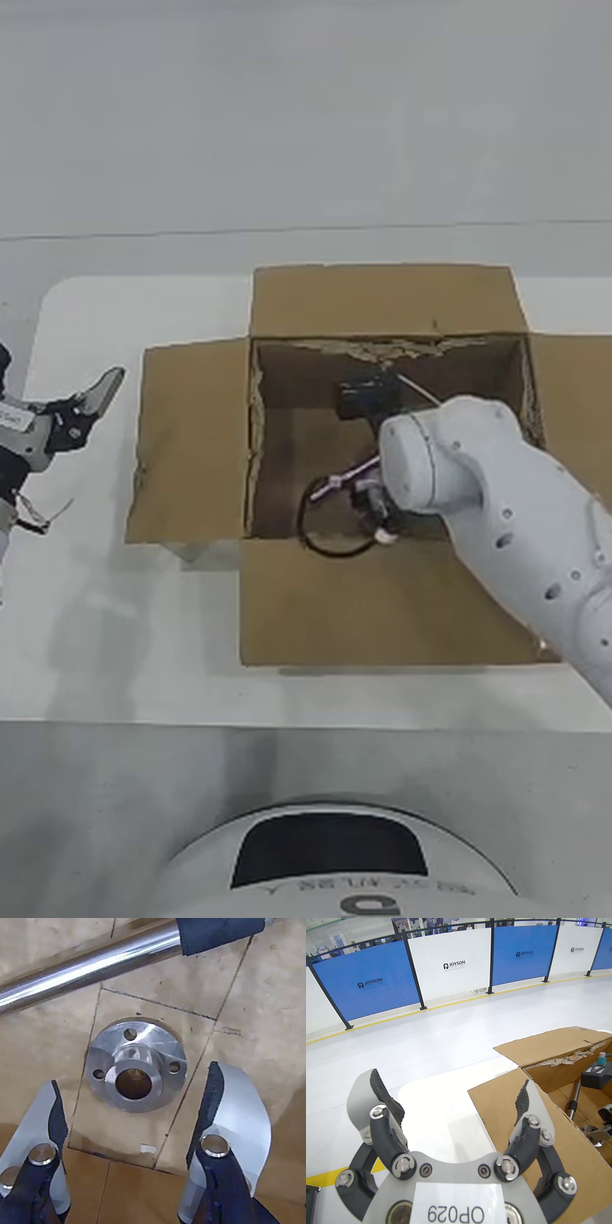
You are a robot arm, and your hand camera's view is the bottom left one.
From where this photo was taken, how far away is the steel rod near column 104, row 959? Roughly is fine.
12 centimetres
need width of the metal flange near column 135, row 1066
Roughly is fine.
5 centimetres
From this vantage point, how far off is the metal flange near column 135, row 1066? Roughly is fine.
15 centimetres
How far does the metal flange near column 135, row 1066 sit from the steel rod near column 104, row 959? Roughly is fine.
5 centimetres
